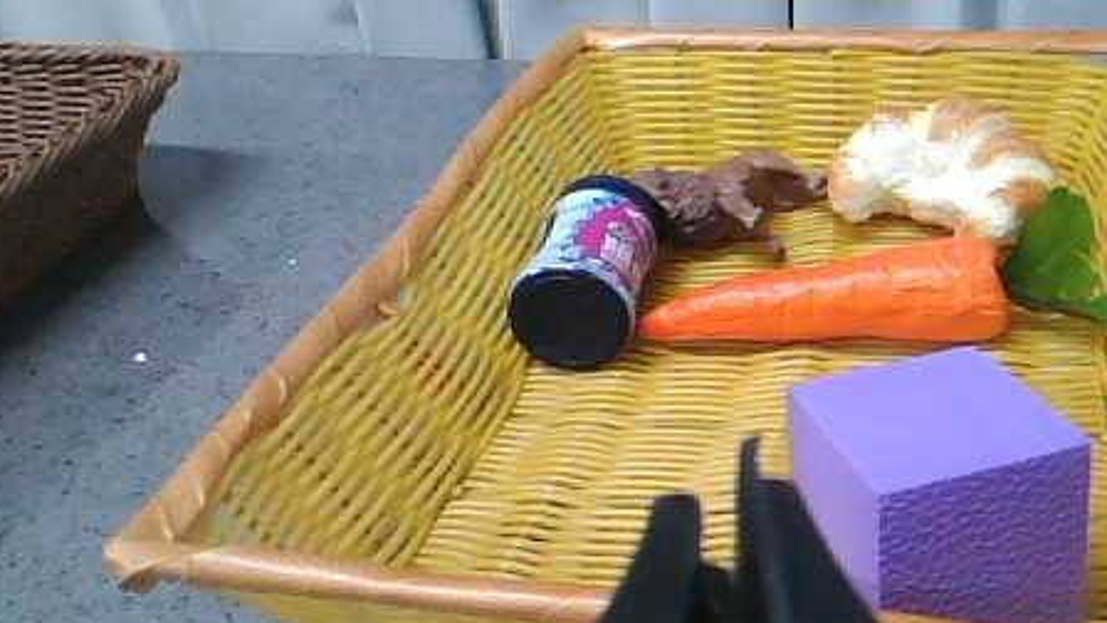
Operator: Checking: how far is the yellow basket from my camera right now (mm)? A rough figure will do.
Robot: It's roughly 386 millimeters from the lens.
Operator: The dark jar less wide than 16 millimeters? Return a boolean.
Robot: false
Operator: I'd like the distance from the camera to the carrot. (in mm) A rough figure will do.
Robot: The camera is 452 millimeters from the carrot.
Operator: Is the purple cube or the dark jar the nearer one?
Robot: The purple cube, it seems.
